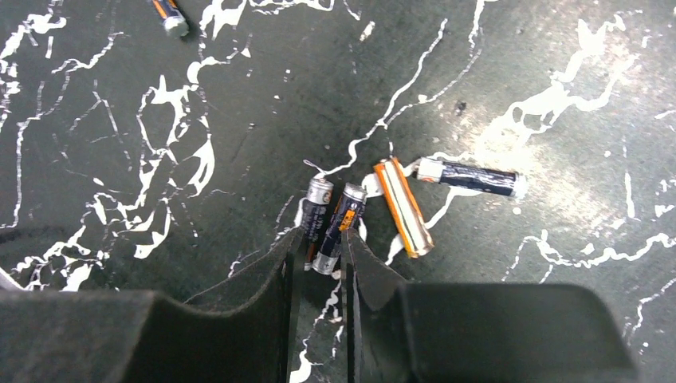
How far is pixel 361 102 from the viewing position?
151 millimetres

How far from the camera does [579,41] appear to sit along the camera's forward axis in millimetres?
131

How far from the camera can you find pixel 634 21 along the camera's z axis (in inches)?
4.97

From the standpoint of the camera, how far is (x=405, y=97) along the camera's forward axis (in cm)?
14.7

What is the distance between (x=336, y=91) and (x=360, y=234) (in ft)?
0.21

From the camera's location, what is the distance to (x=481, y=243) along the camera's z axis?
0.15 metres

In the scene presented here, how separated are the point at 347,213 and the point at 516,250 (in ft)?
0.24

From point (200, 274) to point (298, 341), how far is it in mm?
62

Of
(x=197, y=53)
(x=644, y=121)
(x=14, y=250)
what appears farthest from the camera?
(x=14, y=250)

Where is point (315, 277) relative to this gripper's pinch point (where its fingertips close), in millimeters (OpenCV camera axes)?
(-3, 22, 18)

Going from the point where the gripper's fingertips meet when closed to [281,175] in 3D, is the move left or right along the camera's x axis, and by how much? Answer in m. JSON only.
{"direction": "left", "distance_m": 0.019}

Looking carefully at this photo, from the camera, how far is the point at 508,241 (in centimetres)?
14.6

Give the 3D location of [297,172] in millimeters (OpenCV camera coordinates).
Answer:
(-19, -10, 162)

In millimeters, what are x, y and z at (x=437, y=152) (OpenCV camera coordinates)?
(42, -18, 147)

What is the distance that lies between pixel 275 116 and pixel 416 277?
0.10 meters

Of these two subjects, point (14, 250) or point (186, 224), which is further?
point (14, 250)

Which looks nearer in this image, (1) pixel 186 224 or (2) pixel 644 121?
(2) pixel 644 121

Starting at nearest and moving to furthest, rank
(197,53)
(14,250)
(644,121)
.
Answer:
(644,121) → (197,53) → (14,250)

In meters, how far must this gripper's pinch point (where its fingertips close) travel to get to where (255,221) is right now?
0.04

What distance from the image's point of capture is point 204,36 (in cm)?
16.2

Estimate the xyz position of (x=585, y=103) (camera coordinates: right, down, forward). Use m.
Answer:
(0.096, -0.036, 0.133)

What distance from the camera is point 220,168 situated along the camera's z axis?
170mm

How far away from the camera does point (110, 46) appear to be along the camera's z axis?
17.4 cm

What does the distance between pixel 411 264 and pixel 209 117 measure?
119 mm

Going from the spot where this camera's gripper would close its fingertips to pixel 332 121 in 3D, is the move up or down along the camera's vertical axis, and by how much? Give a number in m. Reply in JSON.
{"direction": "up", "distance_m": 0.050}

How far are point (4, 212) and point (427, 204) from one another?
0.24 m

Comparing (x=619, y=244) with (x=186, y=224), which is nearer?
(x=619, y=244)
